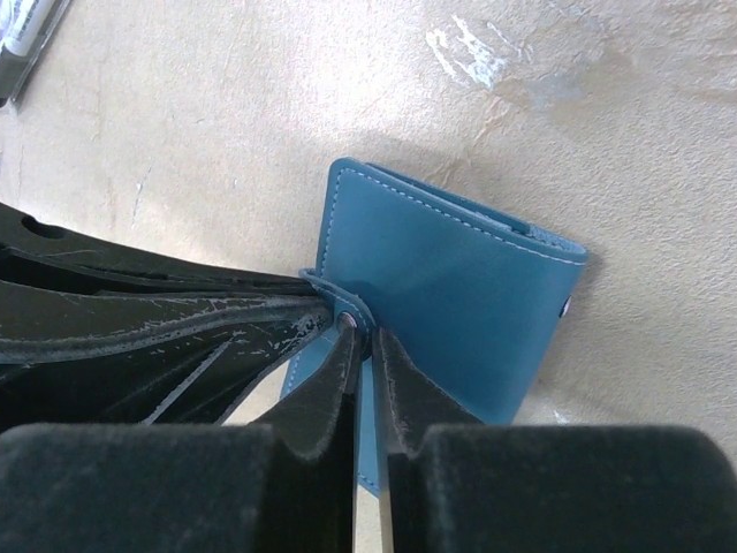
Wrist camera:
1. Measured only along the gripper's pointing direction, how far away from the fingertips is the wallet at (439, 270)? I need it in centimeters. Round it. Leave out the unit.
1
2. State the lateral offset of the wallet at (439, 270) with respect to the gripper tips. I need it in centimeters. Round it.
right 2
